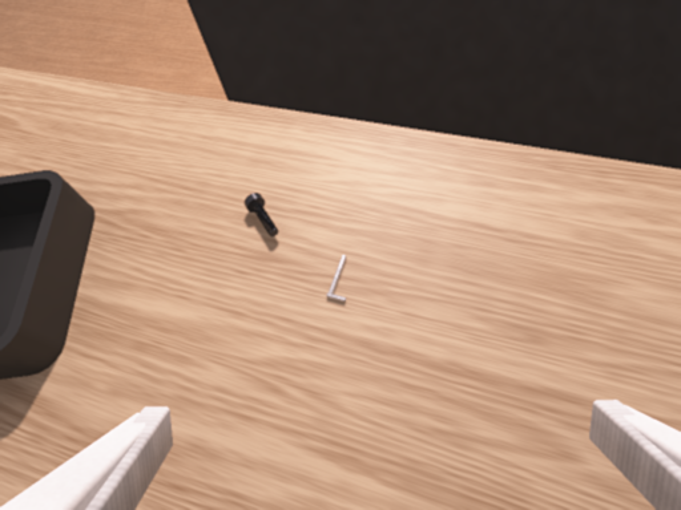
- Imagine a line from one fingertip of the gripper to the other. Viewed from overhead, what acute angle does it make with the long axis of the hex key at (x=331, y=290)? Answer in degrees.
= 71
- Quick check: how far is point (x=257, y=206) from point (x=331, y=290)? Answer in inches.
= 3.5
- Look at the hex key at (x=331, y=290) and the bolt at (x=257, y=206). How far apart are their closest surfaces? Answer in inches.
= 2.0
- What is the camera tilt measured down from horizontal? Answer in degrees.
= 60
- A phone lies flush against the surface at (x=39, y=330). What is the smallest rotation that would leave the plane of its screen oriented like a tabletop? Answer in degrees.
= 90
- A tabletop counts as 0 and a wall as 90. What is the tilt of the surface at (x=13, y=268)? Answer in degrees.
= 0
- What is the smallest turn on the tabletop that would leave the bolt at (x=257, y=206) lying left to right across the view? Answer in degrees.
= 59
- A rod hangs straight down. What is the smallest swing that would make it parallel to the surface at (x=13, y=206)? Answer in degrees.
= 0
